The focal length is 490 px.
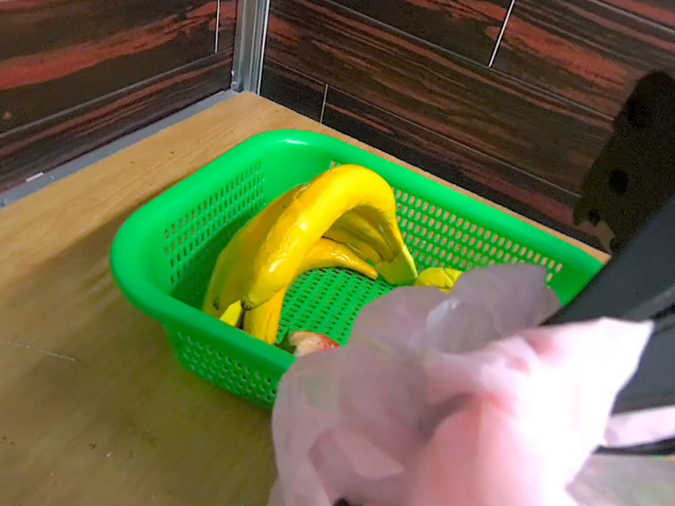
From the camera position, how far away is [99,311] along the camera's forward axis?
0.411 metres

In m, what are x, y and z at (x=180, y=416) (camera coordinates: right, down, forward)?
(-0.106, 0.107, 0.358)

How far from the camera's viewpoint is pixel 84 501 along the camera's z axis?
0.310 m

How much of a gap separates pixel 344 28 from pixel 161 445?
56.3cm

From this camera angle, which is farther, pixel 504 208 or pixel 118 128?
pixel 504 208

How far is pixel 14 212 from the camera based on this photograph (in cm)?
47.0

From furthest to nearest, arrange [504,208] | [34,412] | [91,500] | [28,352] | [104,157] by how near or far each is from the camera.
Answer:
1. [504,208]
2. [104,157]
3. [28,352]
4. [34,412]
5. [91,500]

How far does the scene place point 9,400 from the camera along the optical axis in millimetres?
347

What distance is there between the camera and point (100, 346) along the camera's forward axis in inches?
15.32

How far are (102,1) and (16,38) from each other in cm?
9.7

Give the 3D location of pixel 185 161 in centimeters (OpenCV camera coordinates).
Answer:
(-17.0, -9.9, 58.7)

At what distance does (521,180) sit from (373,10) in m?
0.303

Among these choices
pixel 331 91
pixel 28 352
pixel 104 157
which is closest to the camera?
pixel 28 352

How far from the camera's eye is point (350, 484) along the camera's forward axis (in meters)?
0.091

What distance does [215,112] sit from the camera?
68.5 centimetres

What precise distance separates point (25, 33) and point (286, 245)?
0.320 metres

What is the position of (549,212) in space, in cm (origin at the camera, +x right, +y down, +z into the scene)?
(31.3, -5.5, 68.6)

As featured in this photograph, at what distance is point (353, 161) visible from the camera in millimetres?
478

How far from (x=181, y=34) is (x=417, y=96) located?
31.9 centimetres

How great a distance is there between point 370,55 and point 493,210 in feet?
1.143

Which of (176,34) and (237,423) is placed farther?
(176,34)

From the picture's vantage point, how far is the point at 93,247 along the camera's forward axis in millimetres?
460

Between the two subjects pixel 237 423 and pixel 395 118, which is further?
pixel 395 118
